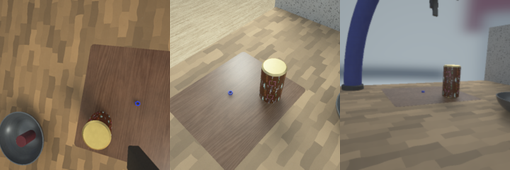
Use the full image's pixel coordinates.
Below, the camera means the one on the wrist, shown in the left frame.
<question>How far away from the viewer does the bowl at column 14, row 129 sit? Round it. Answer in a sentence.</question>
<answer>That's 47cm.</answer>
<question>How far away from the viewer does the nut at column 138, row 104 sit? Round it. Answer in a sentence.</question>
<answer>That's 39cm.</answer>
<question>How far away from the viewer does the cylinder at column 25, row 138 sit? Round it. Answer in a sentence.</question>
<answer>That's 41cm.</answer>
